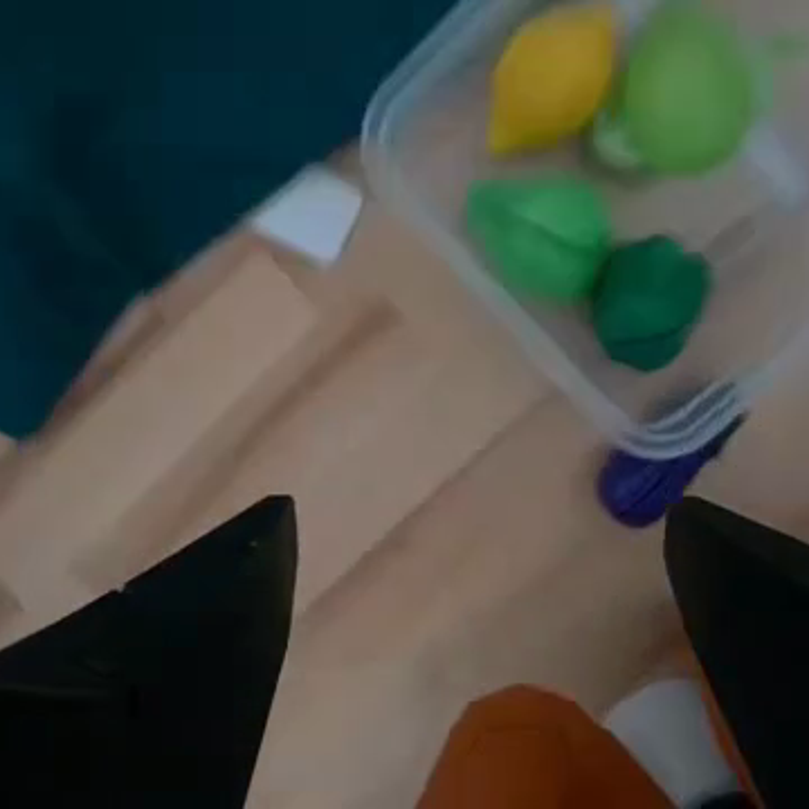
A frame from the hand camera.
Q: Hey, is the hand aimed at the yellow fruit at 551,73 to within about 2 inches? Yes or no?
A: no
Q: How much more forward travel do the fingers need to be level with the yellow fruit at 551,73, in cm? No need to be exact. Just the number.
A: 20
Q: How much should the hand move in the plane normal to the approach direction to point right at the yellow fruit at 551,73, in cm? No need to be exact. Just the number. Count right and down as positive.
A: [4, -8]
